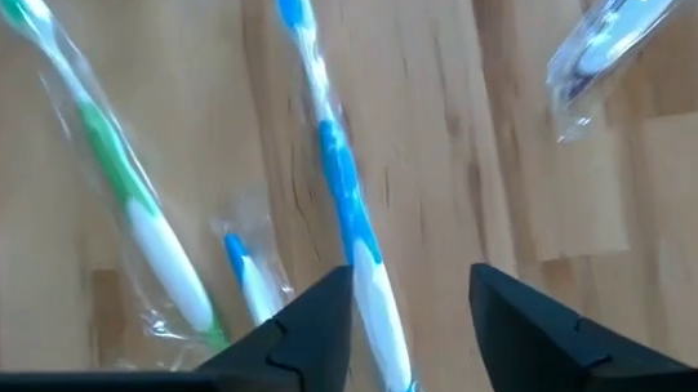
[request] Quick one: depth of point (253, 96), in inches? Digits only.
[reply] 7.1
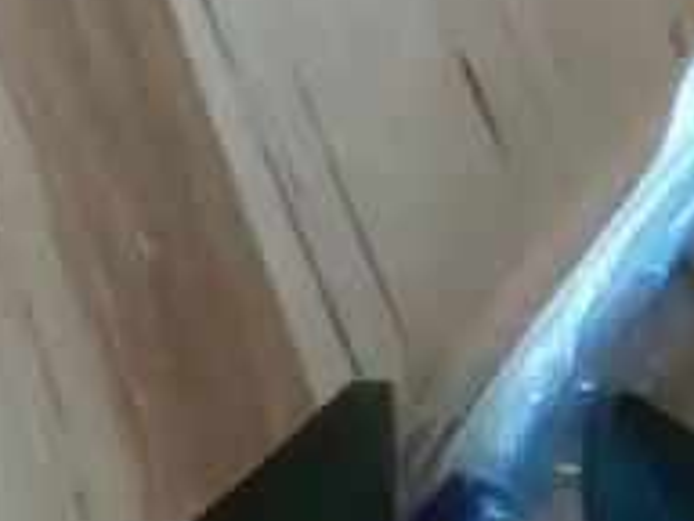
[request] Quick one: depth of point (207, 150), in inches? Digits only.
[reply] 4.2
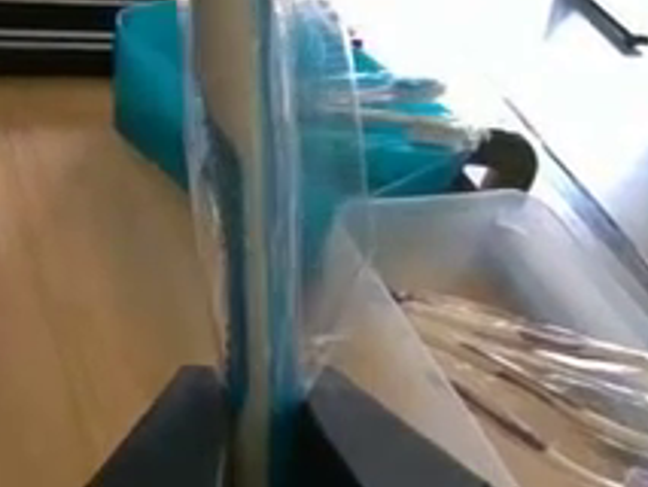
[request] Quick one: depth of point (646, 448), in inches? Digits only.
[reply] 17.2
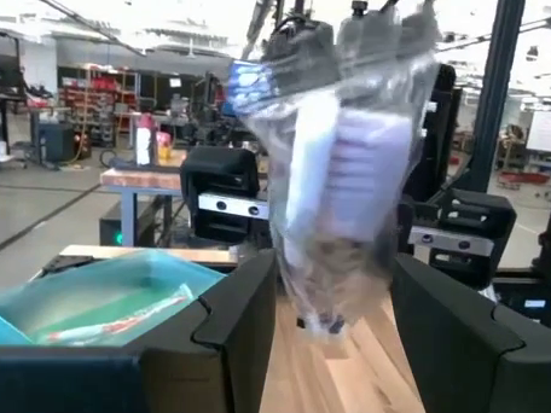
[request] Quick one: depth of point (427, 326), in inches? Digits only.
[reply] 3.2
